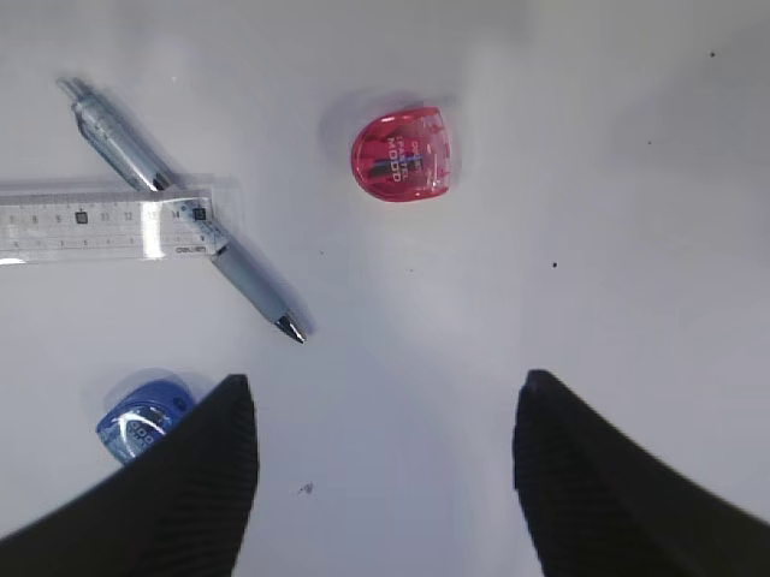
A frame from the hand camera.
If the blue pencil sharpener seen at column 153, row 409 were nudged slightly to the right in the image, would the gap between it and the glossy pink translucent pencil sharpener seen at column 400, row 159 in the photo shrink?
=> yes
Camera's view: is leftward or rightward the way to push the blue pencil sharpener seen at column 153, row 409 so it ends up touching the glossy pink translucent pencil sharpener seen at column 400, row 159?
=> rightward
